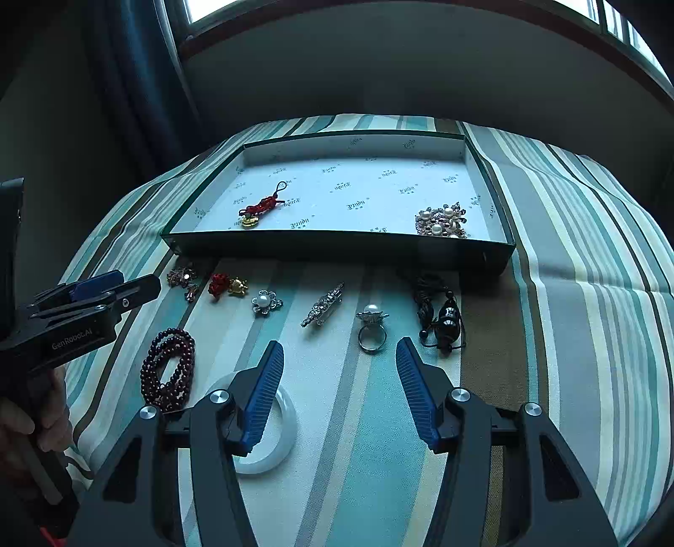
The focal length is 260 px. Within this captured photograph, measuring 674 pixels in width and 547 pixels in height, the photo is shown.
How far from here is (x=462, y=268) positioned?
18.4 centimetres

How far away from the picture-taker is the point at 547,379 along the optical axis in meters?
0.123

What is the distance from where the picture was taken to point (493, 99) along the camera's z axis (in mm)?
511

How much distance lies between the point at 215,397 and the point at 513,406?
0.162 meters

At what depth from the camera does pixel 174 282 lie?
0.750ft

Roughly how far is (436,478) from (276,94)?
3.194ft

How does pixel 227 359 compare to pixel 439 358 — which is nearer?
pixel 439 358

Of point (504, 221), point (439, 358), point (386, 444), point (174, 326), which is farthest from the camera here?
point (174, 326)

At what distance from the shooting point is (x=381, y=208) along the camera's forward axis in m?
0.247

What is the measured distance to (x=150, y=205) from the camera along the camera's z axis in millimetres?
370

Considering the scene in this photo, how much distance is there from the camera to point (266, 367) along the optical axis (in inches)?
3.80

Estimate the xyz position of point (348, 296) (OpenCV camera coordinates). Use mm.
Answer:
(7, 11, 192)

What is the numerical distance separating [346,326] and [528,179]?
0.317m

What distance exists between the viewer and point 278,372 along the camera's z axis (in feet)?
0.348

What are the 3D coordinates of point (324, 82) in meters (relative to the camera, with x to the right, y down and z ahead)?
(-0.045, -0.618, 0.625)

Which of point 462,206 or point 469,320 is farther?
point 462,206

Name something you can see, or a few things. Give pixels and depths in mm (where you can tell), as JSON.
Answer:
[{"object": "pearl cluster brooch", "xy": [442, 221], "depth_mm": 208}, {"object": "shallow green tray", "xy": [337, 248], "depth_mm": 196}, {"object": "dark red bead bracelet", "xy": [169, 370]}, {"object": "black bead pendant", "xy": [447, 320], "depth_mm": 153}, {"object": "pearl flower", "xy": [266, 302], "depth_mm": 192}, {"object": "crystal brooch", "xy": [322, 311], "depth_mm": 176}]

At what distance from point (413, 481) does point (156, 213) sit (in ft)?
1.541
